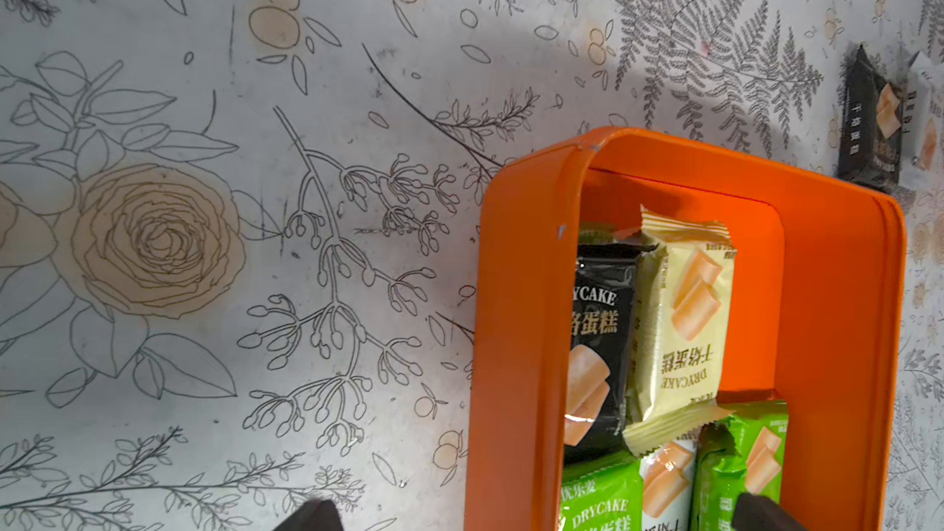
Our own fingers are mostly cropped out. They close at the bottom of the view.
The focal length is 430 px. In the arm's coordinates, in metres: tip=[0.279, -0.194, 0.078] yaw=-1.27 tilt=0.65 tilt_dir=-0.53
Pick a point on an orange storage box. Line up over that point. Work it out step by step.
Orange storage box: pixel (505, 353)
Where the gripper would land: (434, 413)
Error right in the picture ≈ 0.014 m
Error up in the picture ≈ 0.025 m
Picture right, in the arm's axes = (cos(yaw), sin(yaw)) = (cos(-1.27), sin(-1.27)) = (0.296, -0.955)
Picture up, in the arm's axes = (-sin(yaw), cos(yaw)) = (0.955, 0.296)
Move = error right × picture right + error up × picture up = 0.014 × (0.296, -0.955) + 0.025 × (0.955, 0.296) = (0.028, -0.006) m
Target = tip + move = (0.279, -0.194) + (0.028, -0.006) = (0.307, -0.200) m
Length of the move = √(0.028² + (-0.006)²) = 0.029 m
Lined up before moving (within 0.02 m)? 0.029 ≥ 0.02, so no
